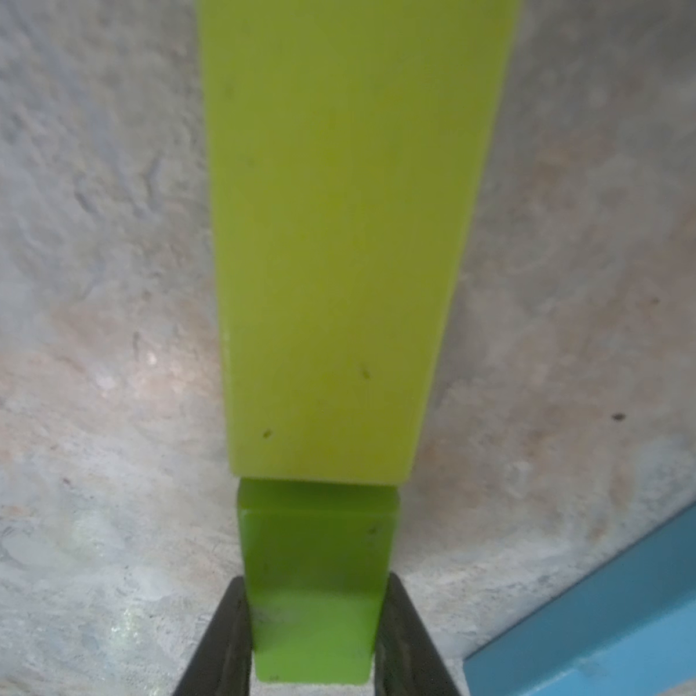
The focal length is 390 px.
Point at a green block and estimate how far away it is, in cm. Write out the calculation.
Location: (314, 530)
Opposite edges: (245, 579), (385, 587)
Apparent size = √((385 - 245)² + (587 - 579)²) = 140 px
Actual size ≈ 2.7 cm
Depth = focal length · actual size / apparent size = 390 · 2.7 / 140 = 7.5 cm
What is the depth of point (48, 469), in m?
0.087
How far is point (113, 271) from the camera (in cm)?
6.4
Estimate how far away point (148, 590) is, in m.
0.109
